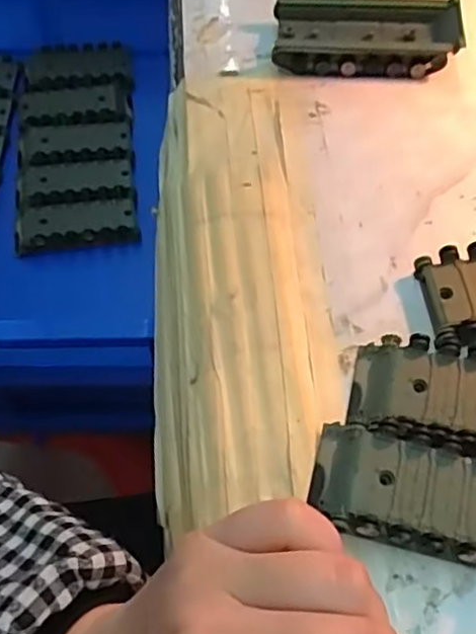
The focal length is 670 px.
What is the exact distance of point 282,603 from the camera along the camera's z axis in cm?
16.6

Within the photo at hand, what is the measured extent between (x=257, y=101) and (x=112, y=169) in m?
0.24

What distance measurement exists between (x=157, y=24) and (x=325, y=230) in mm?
399

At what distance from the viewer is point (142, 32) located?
0.65 meters

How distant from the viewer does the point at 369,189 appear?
0.34 metres

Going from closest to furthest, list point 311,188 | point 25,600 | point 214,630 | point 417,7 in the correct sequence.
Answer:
point 214,630, point 25,600, point 311,188, point 417,7

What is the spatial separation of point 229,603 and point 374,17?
34.0 centimetres

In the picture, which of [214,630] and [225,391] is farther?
[225,391]

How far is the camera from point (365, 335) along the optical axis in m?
0.29

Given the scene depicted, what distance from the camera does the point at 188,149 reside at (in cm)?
35.6

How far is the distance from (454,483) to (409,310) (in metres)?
0.09

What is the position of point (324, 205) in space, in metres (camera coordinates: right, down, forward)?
(0.042, -0.053, 0.336)

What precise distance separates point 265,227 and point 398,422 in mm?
120

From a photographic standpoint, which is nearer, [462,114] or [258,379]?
[258,379]

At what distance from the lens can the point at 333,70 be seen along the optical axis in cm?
38.5

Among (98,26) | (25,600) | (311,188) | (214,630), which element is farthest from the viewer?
(98,26)

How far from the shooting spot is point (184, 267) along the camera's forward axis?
31.9 centimetres

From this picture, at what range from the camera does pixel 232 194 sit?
33.1cm

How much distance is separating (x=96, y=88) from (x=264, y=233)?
36.8cm

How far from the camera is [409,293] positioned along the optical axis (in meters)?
0.31

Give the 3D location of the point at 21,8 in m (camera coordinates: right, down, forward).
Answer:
(-0.186, -0.262, 0.629)

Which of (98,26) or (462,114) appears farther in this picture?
(98,26)

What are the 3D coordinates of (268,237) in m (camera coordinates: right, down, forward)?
(0.015, -0.036, 0.321)
